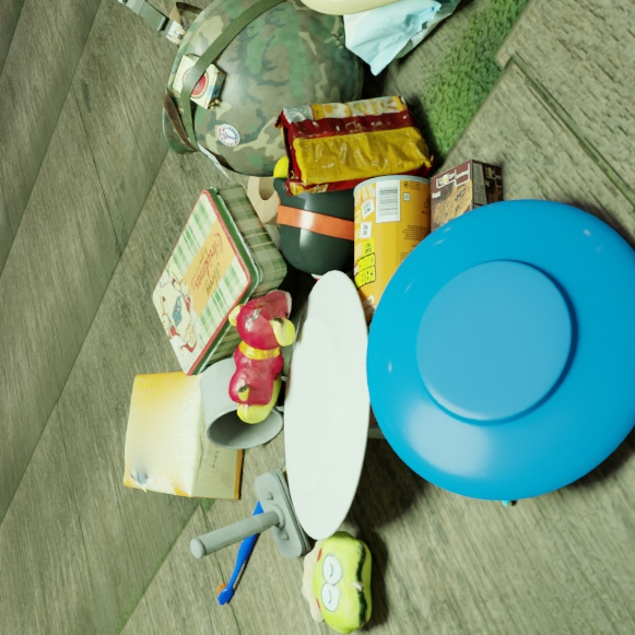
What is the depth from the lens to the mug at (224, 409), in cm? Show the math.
Edges: (232, 356), (232, 449)
Actual span across the line of sight: about 9.9 cm
Apparent span = 449 - 356 = 93 px
Focal length: about 1000 px
Depth = focal length * actual span / apparent span = 1000 * 9.9 / 93 = 106.5 cm
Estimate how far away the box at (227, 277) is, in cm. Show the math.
Edges: (238, 186), (188, 373)
Actual span across the line of sight: about 20.1 cm
Apparent span = sqrt((238 - 188)^2 + (373 - 186)^2) = 194 px
Depth = focal length * actual span / apparent span = 1000 * 20.1 / 194 = 103.6 cm
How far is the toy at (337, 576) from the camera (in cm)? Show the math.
Edges: (341, 531), (341, 633)
Actual span across the line of sight: about 9.4 cm
Apparent span = 633 - 531 = 102 px
Depth = focal length * actual span / apparent span = 1000 * 9.4 / 102 = 92.2 cm
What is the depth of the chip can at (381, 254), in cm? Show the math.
Edges: (368, 179), (368, 319)
Actual span across the line of sight: about 12.0 cm
Apparent span = 319 - 179 = 140 px
Depth = focal length * actual span / apparent span = 1000 * 12.0 / 140 = 85.7 cm
